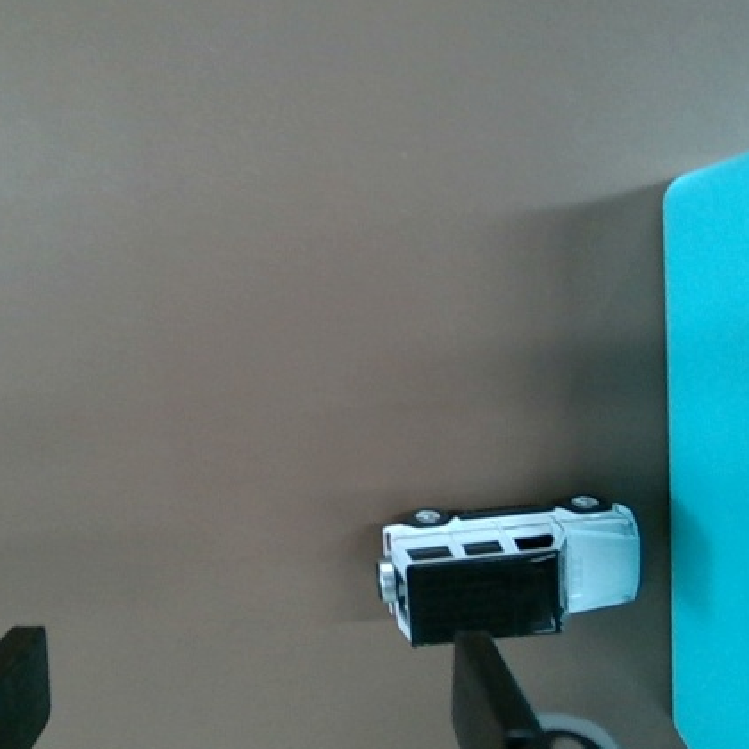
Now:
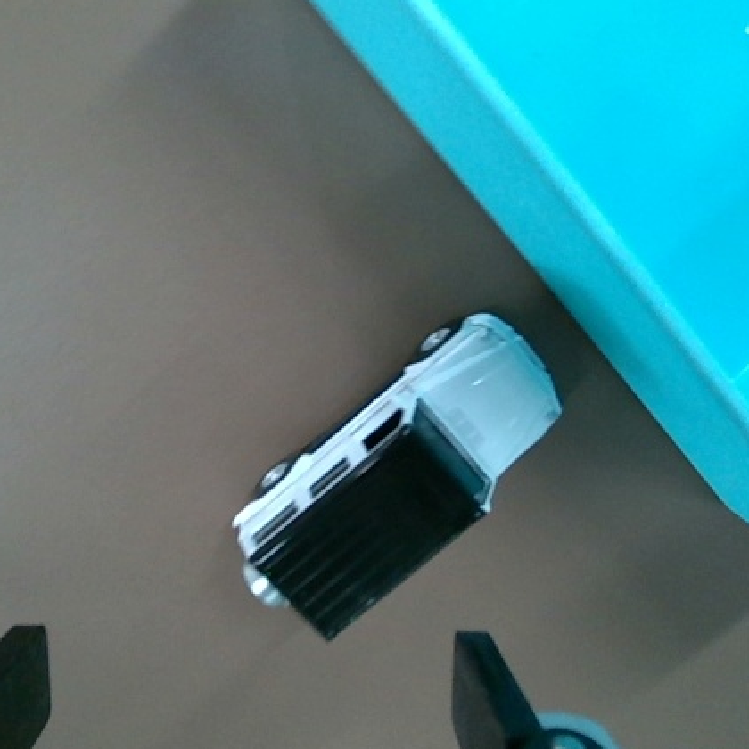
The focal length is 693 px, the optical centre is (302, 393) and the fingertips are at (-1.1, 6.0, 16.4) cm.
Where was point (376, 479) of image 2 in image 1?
[517, 571]
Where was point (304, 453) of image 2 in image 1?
[456, 516]
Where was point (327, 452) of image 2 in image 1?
[480, 528]
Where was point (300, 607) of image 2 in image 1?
[412, 614]
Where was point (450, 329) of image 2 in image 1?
[599, 502]
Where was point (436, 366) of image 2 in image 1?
[584, 523]
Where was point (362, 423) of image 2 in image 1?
[515, 526]
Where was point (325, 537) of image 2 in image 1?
[458, 583]
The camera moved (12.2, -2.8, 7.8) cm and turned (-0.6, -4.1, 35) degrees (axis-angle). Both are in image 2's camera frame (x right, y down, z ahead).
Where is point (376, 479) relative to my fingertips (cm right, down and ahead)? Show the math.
In image 1: (517, 571)
Lens distortion: small
With the camera's turn undone = (517, 571) rotated by (0.6, 4.1, -35) degrees = (633, 394)
Parallax in x = 633 - 376 = 257 px
Pixels from centre = 633 - 302 = 331 px
Depth = (focal length * move right - pixels from centre * move ahead) / parallax = (693 * 12.2 - 331 * 7.8) / 257 = (8454.6 - 2581.8) / 257 = 5872.8 / 257 = 22.9 cm
Right of the camera = (x - centre x) * depth / focal length = (376 - 302) * 22.9 / 693 = 2.4 cm
Down from the camera = (y - centre y) * depth / focal length = (479 - 393) * 22.9 / 693 = 2.8 cm
From the fingertips = (right, down, depth) - fingertips = (2.4, 2.8, 22.9) - (-1.1, 6.0, 16.4) = (3.5, -3.2, 6.5) cm
Would closing now pinch that exact spot? no
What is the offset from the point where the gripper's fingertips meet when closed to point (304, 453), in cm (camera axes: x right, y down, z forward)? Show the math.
In image 1: (456, 516)
Lens distortion: small
With the camera's turn undone = (456, 516) rotated by (0.6, 4.1, -35) degrees = (548, 384)
Parallax in x = 548 - 304 = 244 px
Pixels from centre = 548 - 302 = 246 px
Depth = (focal length * move right - pixels from centre * move ahead) / parallax = (693 * 12.2 - 246 * 7.8) / 244 = (8454.6 - 1918.8) / 244 = 6535.8 / 244 = 26.8 cm
Right of the camera = (x - centre x) * depth / focal length = (304 - 302) * 26.8 / 693 = 0.1 cm
Down from the camera = (y - centre y) * depth / focal length = (453 - 393) * 26.8 / 693 = 2.3 cm
From the fingertips = (right, down, depth) - fingertips = (0.1, 2.3, 26.8) - (-1.1, 6.0, 16.4) = (1.2, -3.7, 10.4) cm
Would closing now pinch that exact spot? no
